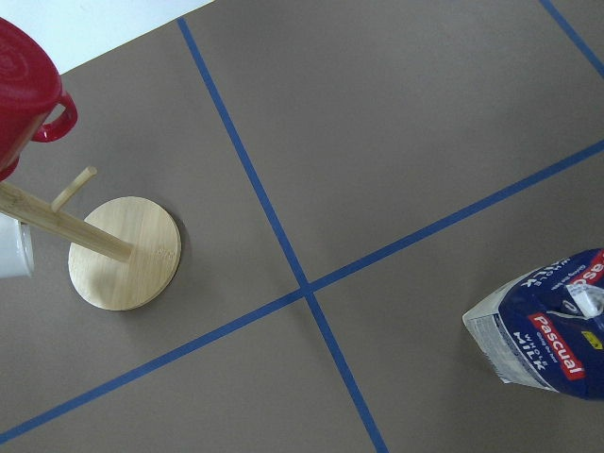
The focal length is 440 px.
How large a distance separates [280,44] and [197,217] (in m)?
0.24

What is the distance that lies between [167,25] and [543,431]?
0.63 meters

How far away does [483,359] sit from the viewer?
1.375 feet

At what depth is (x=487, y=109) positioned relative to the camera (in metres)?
0.49

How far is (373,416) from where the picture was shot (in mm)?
417

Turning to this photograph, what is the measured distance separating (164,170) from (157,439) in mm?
291

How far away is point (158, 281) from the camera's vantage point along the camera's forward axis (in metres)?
0.47

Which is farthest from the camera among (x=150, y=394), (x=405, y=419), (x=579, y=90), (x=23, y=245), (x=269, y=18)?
(x=269, y=18)

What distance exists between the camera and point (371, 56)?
525 millimetres

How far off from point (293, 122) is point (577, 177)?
0.31m

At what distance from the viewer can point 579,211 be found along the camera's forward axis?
0.45 metres

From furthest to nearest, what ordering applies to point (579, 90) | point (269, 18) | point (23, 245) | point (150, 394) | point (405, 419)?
point (269, 18)
point (579, 90)
point (150, 394)
point (405, 419)
point (23, 245)

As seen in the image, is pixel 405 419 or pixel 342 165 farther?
pixel 342 165

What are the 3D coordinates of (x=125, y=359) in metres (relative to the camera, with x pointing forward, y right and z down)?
(0.461, -0.185, 0.137)

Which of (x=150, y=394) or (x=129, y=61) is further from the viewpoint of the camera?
(x=129, y=61)

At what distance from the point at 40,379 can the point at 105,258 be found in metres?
0.14

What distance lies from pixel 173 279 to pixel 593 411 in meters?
0.43

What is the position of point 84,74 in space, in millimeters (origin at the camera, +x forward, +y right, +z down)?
(572, -285, -203)

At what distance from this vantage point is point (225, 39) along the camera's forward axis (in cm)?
55.9

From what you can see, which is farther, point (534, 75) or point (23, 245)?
point (534, 75)

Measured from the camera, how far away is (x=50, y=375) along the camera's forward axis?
46.6cm

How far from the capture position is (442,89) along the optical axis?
0.50 meters

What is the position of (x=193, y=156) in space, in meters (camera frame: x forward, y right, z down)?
(0.518, -0.128, -0.086)
